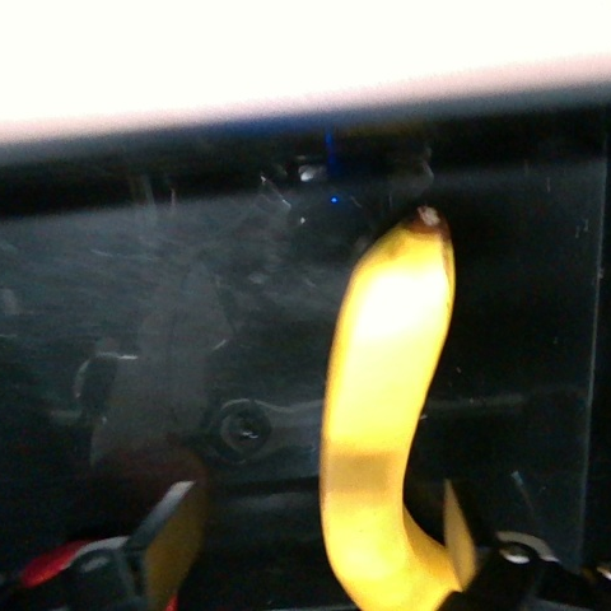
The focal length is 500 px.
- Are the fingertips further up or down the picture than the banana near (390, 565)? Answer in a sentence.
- The fingertips are further up in the picture.
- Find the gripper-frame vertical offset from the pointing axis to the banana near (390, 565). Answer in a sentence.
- In the wrist camera image, the vertical offset of the banana near (390, 565) from the gripper's pointing line is 3.9 cm down.
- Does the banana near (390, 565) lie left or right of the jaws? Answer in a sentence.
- Relative to the end effector, the banana near (390, 565) falls on the right.
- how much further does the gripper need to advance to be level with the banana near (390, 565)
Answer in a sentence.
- Looking down the gripper's axis, the fingertips are behind the banana near (390, 565) by 2.4 cm.
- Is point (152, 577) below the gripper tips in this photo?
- Yes.
